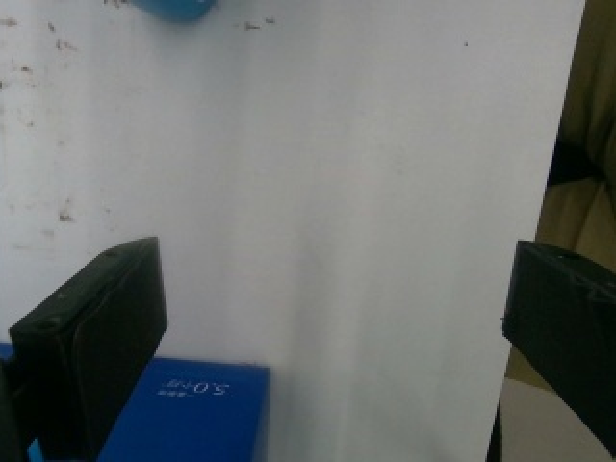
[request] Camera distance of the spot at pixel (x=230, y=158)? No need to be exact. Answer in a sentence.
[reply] The spot at pixel (x=230, y=158) sits 22 centimetres from the camera.
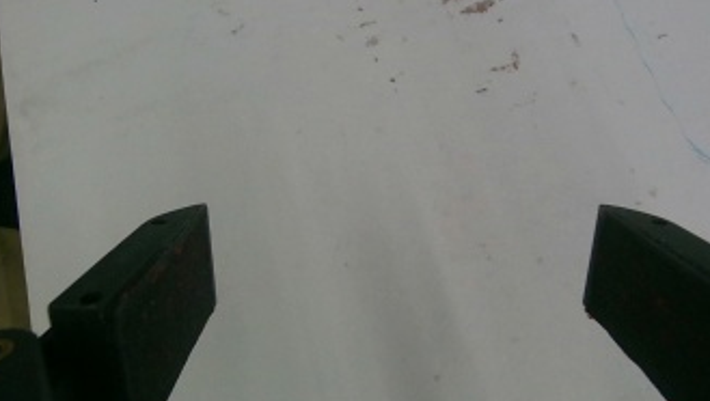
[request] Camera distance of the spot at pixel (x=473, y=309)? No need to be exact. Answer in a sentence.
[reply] The spot at pixel (x=473, y=309) sits 19 centimetres from the camera.
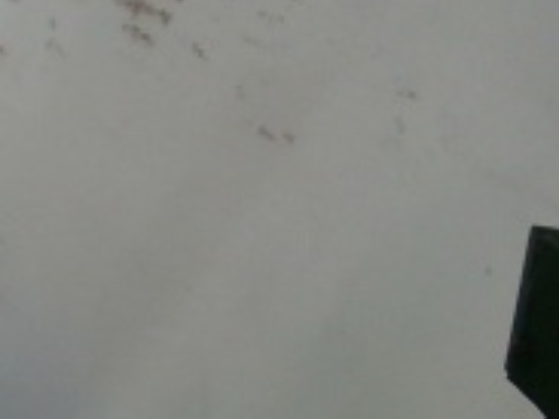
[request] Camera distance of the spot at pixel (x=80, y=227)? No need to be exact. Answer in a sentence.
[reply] The spot at pixel (x=80, y=227) sits 28 centimetres from the camera.
